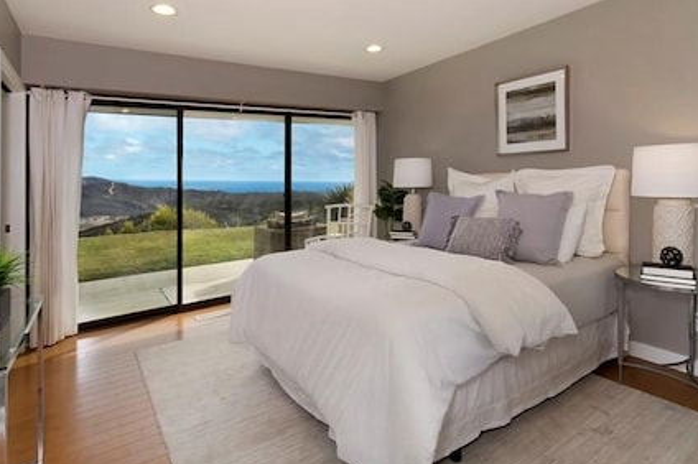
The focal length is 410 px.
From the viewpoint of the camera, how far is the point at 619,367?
2503 millimetres

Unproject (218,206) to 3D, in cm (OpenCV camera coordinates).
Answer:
(-136, -30, 430)

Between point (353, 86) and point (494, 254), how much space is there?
9.66 ft

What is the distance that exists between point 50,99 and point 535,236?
12.6ft

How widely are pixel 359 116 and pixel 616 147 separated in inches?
112

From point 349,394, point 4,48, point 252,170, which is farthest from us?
point 252,170

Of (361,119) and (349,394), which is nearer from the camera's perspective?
(349,394)

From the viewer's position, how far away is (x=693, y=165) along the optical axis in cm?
210

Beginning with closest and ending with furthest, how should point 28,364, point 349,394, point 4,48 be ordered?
point 349,394
point 4,48
point 28,364

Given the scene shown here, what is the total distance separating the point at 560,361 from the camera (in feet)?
7.62

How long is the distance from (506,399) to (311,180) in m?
3.34

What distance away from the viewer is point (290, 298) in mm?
2261

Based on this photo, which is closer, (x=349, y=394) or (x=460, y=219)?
(x=349, y=394)

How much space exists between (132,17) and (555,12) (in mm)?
3110

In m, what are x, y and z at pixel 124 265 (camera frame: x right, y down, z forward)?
(-2.13, 0.29, 4.00)

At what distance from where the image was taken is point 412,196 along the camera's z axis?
4374 mm

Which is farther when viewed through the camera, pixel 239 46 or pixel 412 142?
pixel 412 142

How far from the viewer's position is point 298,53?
146 inches

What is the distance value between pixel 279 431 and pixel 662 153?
8.36 ft

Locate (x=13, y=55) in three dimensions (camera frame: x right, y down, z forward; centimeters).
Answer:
(-240, -129, 289)

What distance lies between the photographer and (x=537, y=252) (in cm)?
259

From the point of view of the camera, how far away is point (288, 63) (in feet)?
13.2

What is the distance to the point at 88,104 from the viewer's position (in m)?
3.41
